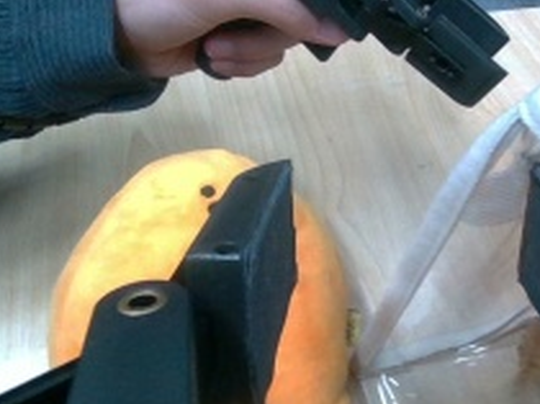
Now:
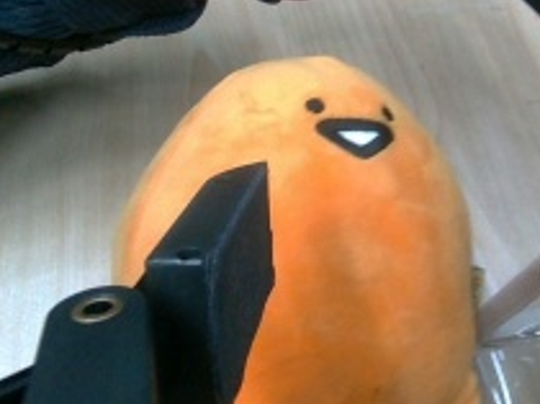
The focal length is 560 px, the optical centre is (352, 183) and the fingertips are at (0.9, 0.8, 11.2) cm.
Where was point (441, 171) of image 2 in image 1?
[313, 235]
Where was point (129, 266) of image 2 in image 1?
[62, 322]
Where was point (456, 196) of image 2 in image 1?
[327, 255]
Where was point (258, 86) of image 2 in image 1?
[165, 176]
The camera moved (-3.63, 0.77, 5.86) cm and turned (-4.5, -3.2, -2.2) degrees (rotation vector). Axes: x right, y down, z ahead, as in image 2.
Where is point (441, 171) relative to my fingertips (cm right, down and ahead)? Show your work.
Match in image 1: (313, 235)
Lens distortion: small
Without the rotation = (313, 235) rotated by (4.5, 3.2, 2.2) degrees = (343, 190)
Shift in x = 343 - 441 = -98 px
Pixels from centre = 343 - 352 = -9 px
Depth = (focal length · move right - pixels from centre · move ahead) / shift = (560 · (-3.63) - (-9) · 5.86) / (-98) = (-2032.8 - (-52.74)) / (-98) = -1980.06 / (-98) = 20.2 cm
Right of the camera = (x - centre x) · depth / focal length = (441 - 352) · 20.2 / 560 = 3.2 cm
Down from the camera = (y - centre y) · depth / focal length = (171 - 183) · 20.2 / 560 = -0.4 cm
Offset = (right, down, depth) - fingertips = (3.2, -0.4, 20.2) - (0.9, 0.8, 11.2) = (2.3, -1.2, 9.0) cm
Between the fingers? no
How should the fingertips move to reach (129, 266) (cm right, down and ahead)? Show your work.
Match in image 1: (62, 322)
Lens distortion: small, but the point shifts too little to triangulate reliably
Depth ≈ 16.8 cm
Right of the camera = (x - centre x) · depth / focal length = (129 - 352) · 16.8 / 560 = -6.7 cm
Down from the camera = (y - centre y) · depth / focal length = (266 - 183) · 16.8 / 560 = 2.5 cm
Offset = (right, down, depth) - fingertips = (-6.7, 2.5, 16.8) - (0.9, 0.8, 11.2) = (-7.6, 1.7, 5.6) cm
Between the fingers? no
